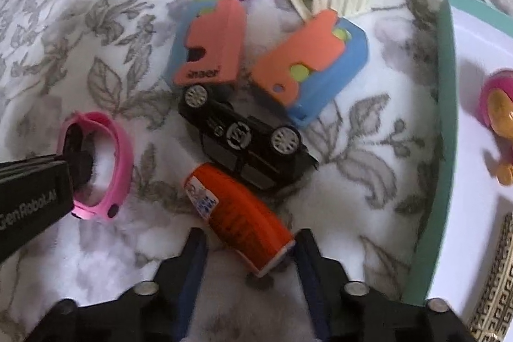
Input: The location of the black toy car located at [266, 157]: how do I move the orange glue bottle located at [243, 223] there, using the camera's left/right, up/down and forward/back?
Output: right by 0.9 centimetres, up by 2.6 centimetres and forward by 0.0 centimetres
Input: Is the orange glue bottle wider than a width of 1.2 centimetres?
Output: yes
